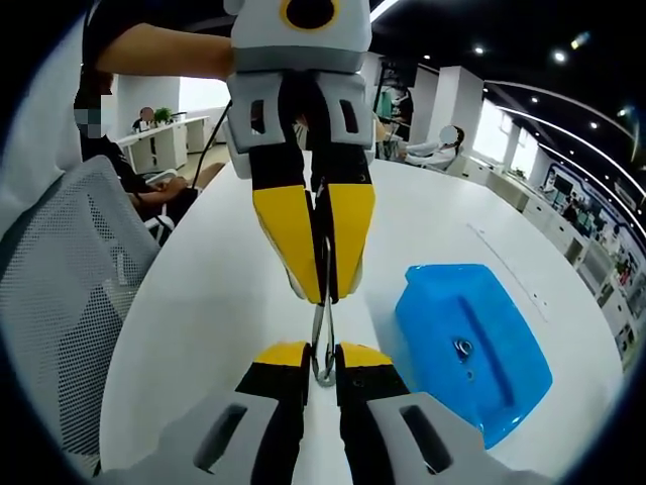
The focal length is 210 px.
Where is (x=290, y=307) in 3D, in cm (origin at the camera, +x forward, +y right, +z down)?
(19.2, -3.3, 5.6)

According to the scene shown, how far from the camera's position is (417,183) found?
1.906 ft

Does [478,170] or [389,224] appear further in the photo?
[478,170]

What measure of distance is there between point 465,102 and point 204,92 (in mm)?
5226

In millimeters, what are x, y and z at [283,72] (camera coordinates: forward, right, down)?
(91, -24, -101)

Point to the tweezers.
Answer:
(321, 338)

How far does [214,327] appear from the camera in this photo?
6.28 inches

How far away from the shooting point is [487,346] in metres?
0.164

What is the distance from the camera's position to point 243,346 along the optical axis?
0.501 ft

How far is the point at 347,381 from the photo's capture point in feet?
0.228

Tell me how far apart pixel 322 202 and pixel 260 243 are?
0.628 feet

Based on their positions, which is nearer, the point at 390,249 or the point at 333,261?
the point at 333,261

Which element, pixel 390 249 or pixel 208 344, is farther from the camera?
pixel 390 249

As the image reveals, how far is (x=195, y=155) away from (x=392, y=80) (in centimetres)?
355.0

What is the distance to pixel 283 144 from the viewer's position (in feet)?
0.273

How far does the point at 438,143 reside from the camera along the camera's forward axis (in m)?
1.832

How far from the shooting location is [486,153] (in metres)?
3.509

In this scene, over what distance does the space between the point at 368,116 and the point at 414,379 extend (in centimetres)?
19.4
